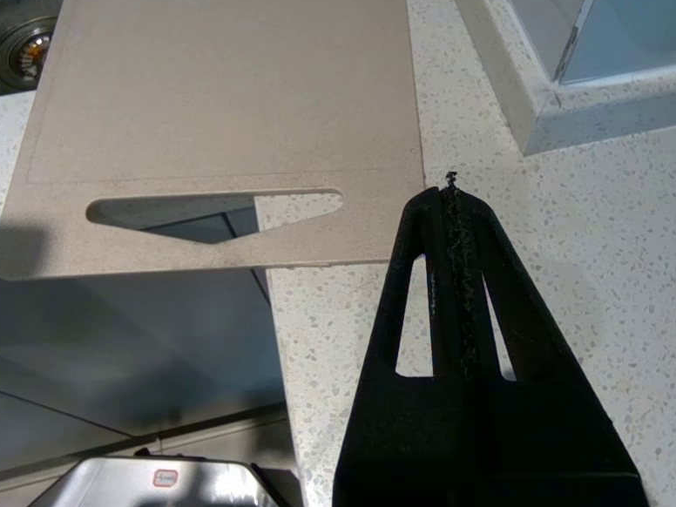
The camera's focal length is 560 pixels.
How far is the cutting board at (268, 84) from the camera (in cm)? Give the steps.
Actual span ≈ 25.4 cm
Opposite edges: (36, 96), (412, 78)
Apparent span = √((412 - 36)² + (96 - 78)²) = 376 px
Depth = focal length × actual span / apparent span = 560 × 25.4 / 376 = 37.8 cm
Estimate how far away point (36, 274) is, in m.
0.322
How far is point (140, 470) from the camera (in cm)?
84.4
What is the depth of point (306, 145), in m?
0.361
